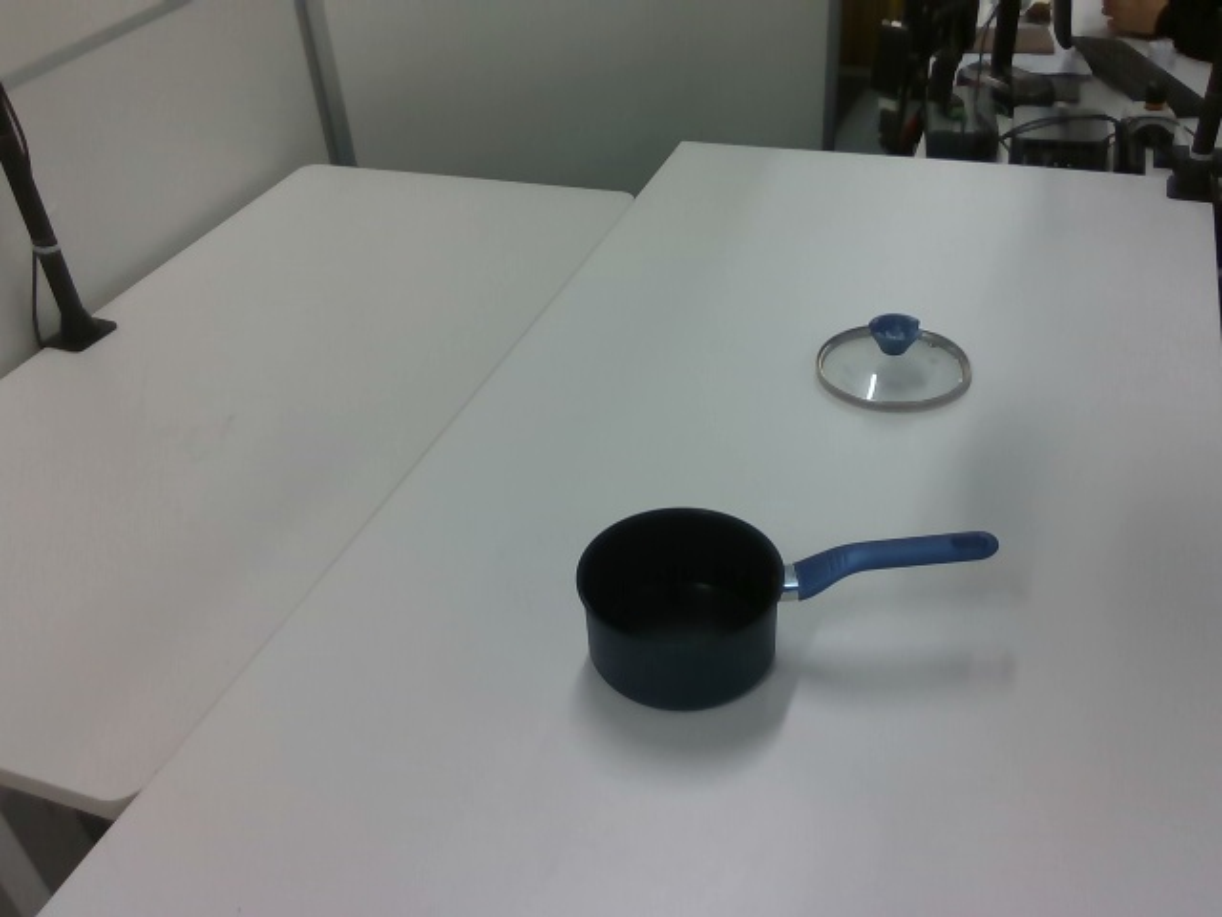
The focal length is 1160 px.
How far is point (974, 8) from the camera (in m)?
1.07
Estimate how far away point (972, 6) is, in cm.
107.0
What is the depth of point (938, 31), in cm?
102.0
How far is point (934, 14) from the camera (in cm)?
101.8
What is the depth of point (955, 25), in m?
1.04
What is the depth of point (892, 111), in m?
1.05
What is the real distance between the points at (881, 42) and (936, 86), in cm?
13.5
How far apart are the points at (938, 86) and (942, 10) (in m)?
0.10
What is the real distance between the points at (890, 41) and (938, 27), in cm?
5.4
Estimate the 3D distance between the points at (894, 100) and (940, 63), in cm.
10.0
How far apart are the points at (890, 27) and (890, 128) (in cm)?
9.4
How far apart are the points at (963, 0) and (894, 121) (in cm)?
11.3
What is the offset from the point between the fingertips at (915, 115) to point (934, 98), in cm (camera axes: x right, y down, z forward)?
2.5, -2.4, 2.6
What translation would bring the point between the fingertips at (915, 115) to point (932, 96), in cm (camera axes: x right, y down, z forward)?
2.3, -2.6, 2.6
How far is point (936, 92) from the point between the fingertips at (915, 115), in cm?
4.4
